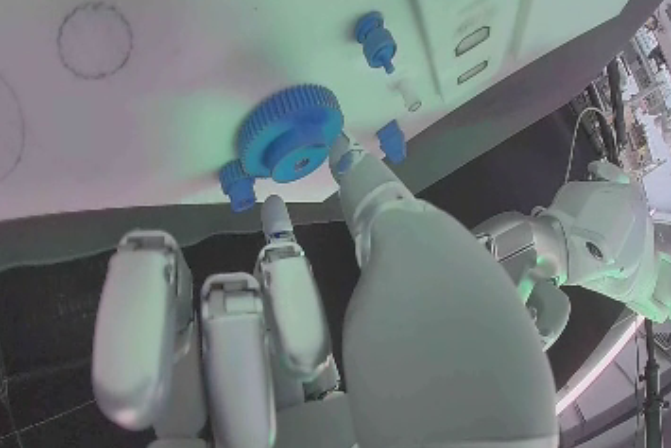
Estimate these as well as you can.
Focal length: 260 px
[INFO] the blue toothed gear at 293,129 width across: 56 millimeters
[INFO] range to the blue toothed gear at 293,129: 119 millimeters
